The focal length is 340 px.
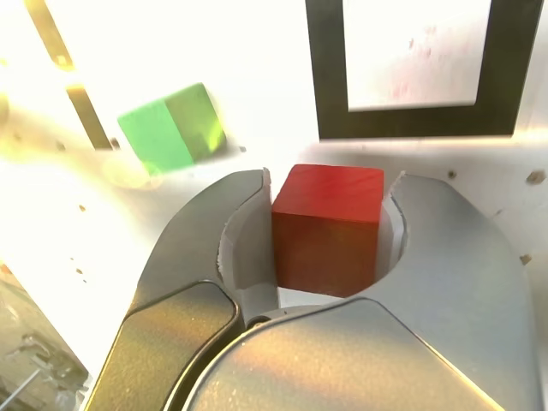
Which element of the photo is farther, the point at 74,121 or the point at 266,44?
the point at 74,121

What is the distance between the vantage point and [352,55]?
16.8cm

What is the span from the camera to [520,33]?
0.141 m

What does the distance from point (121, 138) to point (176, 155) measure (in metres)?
0.090

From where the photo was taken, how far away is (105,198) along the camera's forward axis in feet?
0.997

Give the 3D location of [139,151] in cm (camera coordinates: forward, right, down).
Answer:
(20.0, -8.0, -3.3)

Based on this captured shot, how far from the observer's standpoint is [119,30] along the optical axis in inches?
8.10

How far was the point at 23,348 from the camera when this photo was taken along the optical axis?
275.9cm

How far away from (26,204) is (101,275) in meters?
0.111

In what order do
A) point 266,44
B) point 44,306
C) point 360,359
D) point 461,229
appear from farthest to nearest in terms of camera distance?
1. point 44,306
2. point 266,44
3. point 461,229
4. point 360,359

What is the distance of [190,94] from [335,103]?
8.4cm

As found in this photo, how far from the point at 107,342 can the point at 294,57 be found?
1.618 feet

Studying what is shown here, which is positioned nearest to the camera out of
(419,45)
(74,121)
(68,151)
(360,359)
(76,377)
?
(360,359)

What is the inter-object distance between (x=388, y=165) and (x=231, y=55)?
0.361 feet

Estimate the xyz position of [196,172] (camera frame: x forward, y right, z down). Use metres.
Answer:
(0.248, -0.056, -0.025)

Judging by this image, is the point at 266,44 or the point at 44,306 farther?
the point at 44,306

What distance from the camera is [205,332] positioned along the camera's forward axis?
64 mm

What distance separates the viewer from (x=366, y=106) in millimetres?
179

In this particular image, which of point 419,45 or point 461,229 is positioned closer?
point 461,229

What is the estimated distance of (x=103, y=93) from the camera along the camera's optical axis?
23.8 centimetres

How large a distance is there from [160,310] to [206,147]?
146 millimetres

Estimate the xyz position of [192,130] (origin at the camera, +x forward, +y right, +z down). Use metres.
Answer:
(0.193, -0.046, -0.043)

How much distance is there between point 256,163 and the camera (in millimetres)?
225
